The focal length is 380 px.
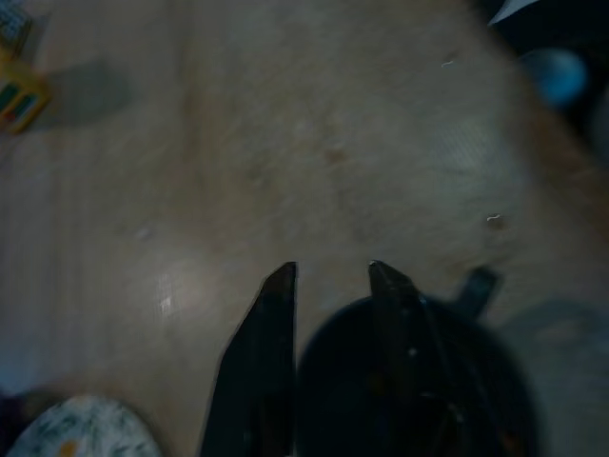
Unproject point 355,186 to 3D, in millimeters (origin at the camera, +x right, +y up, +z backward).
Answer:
(37, 31, -272)

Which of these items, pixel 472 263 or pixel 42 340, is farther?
pixel 42 340

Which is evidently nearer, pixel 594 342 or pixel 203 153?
pixel 594 342

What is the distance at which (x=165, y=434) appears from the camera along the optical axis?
26.2 centimetres

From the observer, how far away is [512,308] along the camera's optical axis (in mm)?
209

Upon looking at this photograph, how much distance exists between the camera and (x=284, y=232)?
11.09 inches

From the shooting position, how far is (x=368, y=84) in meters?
0.298

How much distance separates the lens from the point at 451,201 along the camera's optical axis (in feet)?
0.793

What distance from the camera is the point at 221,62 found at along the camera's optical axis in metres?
0.367

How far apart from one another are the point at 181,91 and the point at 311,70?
137 millimetres

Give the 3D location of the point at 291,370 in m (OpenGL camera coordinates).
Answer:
(-0.002, -0.026, -0.069)

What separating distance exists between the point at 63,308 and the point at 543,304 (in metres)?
0.371

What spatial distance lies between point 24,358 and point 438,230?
14.30 inches

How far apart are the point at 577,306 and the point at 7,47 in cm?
66.1

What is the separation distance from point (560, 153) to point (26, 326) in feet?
1.466

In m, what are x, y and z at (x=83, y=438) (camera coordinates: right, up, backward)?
(-0.164, -0.155, -0.277)

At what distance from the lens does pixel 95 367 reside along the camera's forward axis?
11.93 inches

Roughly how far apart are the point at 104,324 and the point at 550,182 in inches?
13.54

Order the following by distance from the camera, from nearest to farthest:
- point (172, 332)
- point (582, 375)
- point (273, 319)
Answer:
point (273, 319) → point (582, 375) → point (172, 332)

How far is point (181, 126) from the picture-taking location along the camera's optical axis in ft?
1.170

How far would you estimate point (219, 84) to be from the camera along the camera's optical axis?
1.174 feet

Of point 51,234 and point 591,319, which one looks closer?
point 591,319

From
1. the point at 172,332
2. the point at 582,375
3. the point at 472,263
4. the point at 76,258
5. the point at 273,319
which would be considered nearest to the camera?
the point at 273,319
